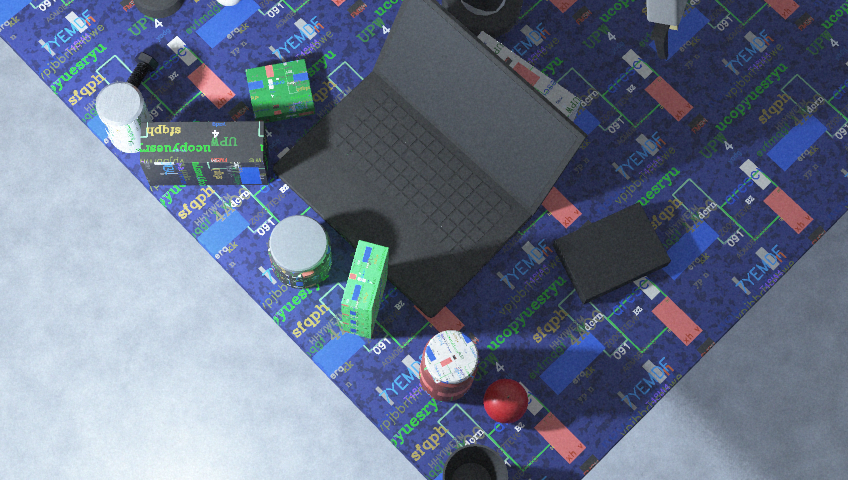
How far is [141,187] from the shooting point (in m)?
3.092

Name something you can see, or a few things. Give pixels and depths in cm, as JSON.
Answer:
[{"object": "jar", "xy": [448, 365], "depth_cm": 191.8}, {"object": "bolt", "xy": [142, 68], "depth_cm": 214.0}]

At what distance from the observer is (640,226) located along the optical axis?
209.9 cm

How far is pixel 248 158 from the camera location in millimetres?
2026

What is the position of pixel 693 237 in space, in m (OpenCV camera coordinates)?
(0.395, -0.004, 2.127)

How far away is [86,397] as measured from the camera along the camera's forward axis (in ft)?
9.724

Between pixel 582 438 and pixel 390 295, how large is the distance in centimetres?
33.9

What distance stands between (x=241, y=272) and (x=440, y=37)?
0.440 metres

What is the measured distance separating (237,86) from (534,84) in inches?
17.46

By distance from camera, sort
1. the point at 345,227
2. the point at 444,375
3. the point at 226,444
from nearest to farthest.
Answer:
the point at 444,375
the point at 345,227
the point at 226,444

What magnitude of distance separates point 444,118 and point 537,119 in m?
0.179

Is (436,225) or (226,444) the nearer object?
(436,225)

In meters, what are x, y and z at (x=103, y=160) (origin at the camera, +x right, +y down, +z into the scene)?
(-0.686, -0.170, 3.105)

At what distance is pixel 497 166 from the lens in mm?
2103

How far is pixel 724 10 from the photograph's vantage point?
2.230 metres

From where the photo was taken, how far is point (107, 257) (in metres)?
3.047

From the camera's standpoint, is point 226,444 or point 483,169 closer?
point 483,169

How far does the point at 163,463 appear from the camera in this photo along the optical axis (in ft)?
9.624
